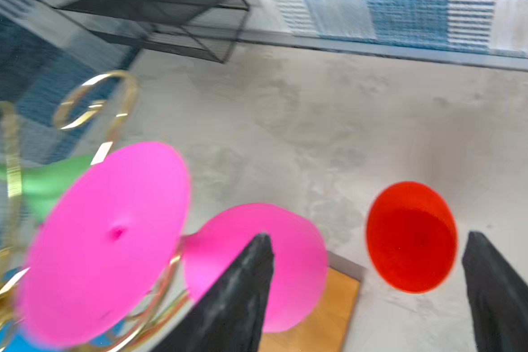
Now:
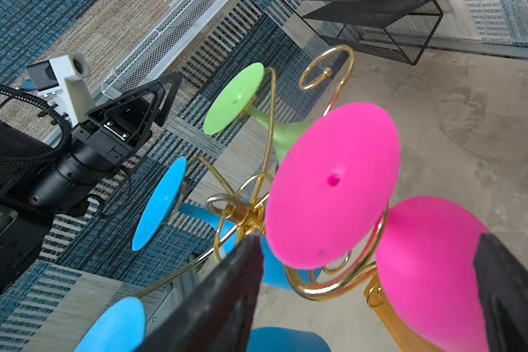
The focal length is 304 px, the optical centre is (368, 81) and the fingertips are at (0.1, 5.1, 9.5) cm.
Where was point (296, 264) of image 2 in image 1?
[74, 340]
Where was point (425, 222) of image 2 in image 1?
[234, 233]
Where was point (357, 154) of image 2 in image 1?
[143, 200]
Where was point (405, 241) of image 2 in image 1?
[214, 258]
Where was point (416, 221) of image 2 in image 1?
[224, 235]
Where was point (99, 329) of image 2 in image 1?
out of view
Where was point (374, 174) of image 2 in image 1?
[168, 219]
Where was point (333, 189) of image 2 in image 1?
[116, 242]
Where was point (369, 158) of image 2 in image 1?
[158, 202]
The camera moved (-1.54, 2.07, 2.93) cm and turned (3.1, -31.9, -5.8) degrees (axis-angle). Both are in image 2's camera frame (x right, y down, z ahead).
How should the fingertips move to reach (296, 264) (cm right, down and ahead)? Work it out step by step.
Match in image 1: (74, 340)
Lens distortion: small, but non-square pixels can throw off triangulation
Estimated depth ≈ 11.8 cm
Right of the camera ≈ -2.8 cm
Down from the camera ≈ 6.6 cm
From the fingertips = (right, down, depth) − fingertips = (-2.8, 6.6, 11.8) − (0.1, 5.1, 9.5) = (-2.9, 1.5, 2.3) cm
Between the fingers? no
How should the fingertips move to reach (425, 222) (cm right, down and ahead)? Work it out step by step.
Match in image 1: (234, 233)
Lens distortion: small
Corrected for the turn = (234, 233) rotated by (-3.1, 31.9, 5.8) degrees = (396, 234)
Parallax in x = 396 − 425 = -29 px
Pixels from centre = 396 − 368 = 28 px
Depth = (focal length × move right − pixels from centre × move ahead) / parallax = (304 × (-1.54) − 28 × 2.93) / (-29) = (-468.16 − 82.04) / (-29) = -550.2 / (-29) = 19.0 cm
Right of the camera ≈ 3.5 cm
Down from the camera ≈ 8.2 cm
From the fingertips = (right, down, depth) − fingertips = (3.5, 8.2, 19.0) − (0.1, 5.1, 9.5) = (3.4, 3.1, 9.5) cm
Between the fingers? no
